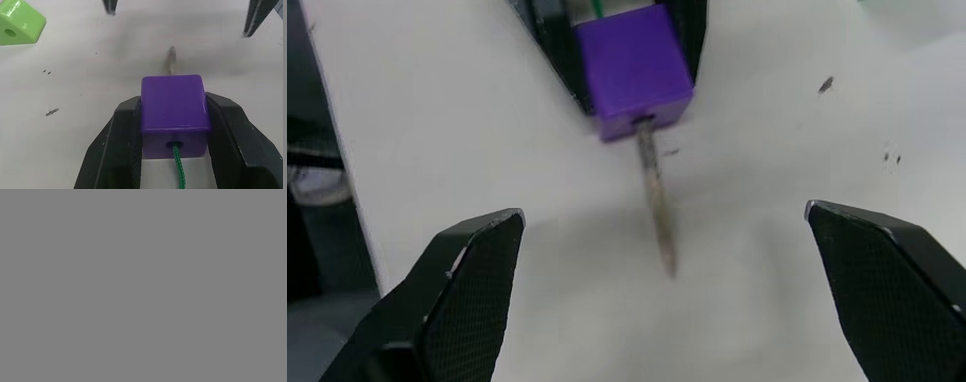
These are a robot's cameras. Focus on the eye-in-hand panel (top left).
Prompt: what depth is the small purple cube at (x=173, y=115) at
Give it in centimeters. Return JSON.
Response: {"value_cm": 8.4}

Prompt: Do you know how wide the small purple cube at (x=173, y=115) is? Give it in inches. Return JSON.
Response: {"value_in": 1.1}

